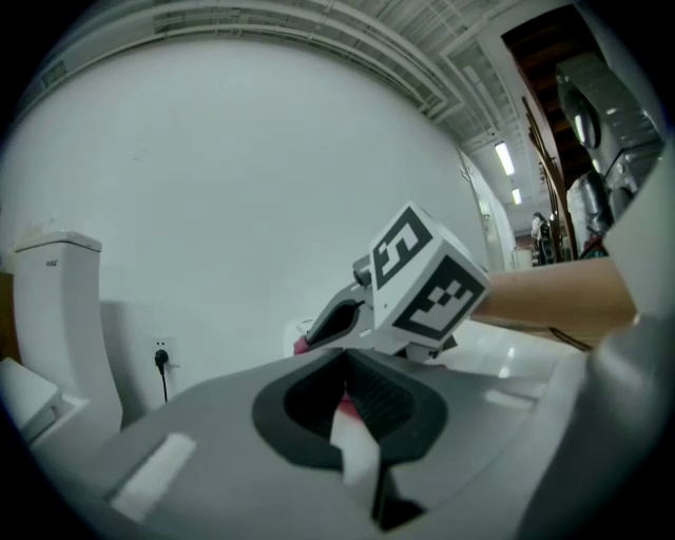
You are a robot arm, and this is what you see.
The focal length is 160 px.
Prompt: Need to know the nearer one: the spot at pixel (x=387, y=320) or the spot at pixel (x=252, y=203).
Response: spot at pixel (x=387, y=320)

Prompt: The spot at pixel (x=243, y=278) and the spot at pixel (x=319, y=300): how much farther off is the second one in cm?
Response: 10.3

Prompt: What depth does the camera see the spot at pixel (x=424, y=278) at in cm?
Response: 7.6

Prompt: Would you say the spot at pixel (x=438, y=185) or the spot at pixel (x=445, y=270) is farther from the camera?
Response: spot at pixel (x=438, y=185)

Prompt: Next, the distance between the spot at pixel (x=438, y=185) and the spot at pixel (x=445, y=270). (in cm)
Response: 141.9

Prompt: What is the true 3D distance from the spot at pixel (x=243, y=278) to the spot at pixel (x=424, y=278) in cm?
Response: 46.5

